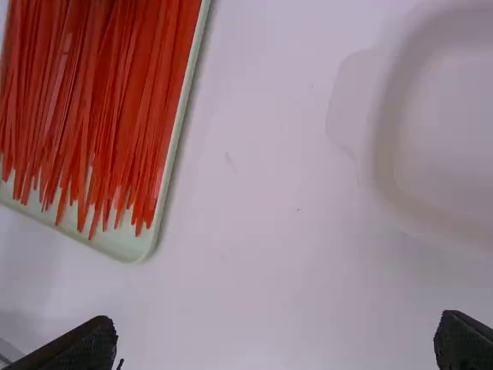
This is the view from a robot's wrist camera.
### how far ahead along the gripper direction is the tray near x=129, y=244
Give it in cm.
20.6

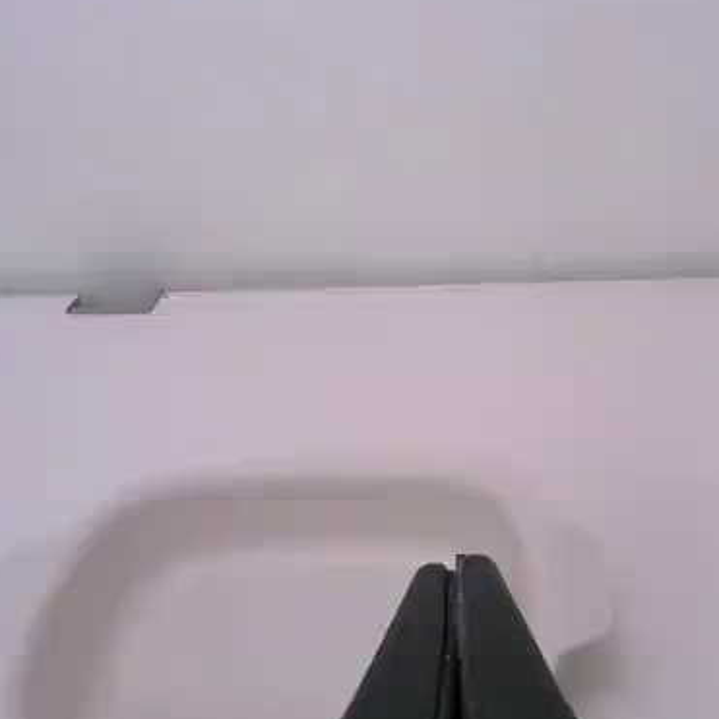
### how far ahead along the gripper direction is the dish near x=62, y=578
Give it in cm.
15.0

